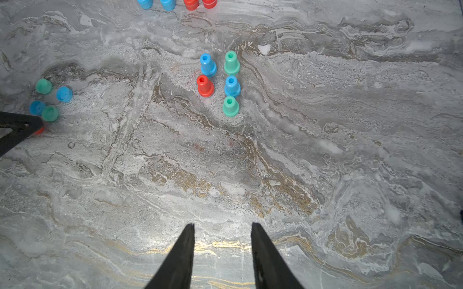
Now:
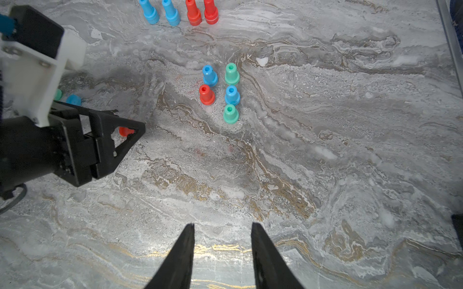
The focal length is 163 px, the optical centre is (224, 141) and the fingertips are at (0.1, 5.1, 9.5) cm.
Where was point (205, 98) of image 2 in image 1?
[203, 89]
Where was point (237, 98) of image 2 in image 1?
[237, 89]
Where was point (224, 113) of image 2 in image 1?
[223, 105]
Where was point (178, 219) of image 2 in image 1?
[177, 216]
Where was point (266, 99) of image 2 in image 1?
[268, 90]
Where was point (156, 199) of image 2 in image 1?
[154, 195]
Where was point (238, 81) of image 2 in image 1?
[238, 71]
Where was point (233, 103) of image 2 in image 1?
[233, 95]
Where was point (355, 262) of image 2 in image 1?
[358, 258]
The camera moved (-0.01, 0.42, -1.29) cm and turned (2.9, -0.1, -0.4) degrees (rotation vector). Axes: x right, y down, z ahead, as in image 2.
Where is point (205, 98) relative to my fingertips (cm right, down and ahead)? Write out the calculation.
Same point in image 1: (203, 89)
Lens distortion: small
Without the rotation = (203, 89) rotated by (-2.9, 0.1, 0.4) degrees = (204, 98)
Disparity in x = 204 - 205 = -1 px, too small to triangulate
Depth ≈ 26.6 cm
Right of the camera ≈ -3.1 cm
Down from the camera ≈ -6.5 cm
From the fingertips = (right, down, depth) - fingertips = (-3.1, -6.5, 26.6) - (0.1, 5.1, 9.5) = (-3.2, -11.6, 17.1) cm
Between the fingers? no
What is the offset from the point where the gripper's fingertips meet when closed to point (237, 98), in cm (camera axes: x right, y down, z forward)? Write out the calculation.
Same point in image 1: (237, 89)
Lens distortion: small
Without the rotation = (237, 89) rotated by (-2.9, 0.1, 0.4) degrees = (237, 98)
Disparity in x = 237 - 237 = 0 px, too small to triangulate
Depth ≈ 26.3 cm
Right of the camera ≈ 2.1 cm
Down from the camera ≈ -6.5 cm
From the fingertips = (right, down, depth) - fingertips = (2.1, -6.5, 26.3) - (0.1, 5.1, 9.5) = (2.0, -11.6, 16.8) cm
Between the fingers? no
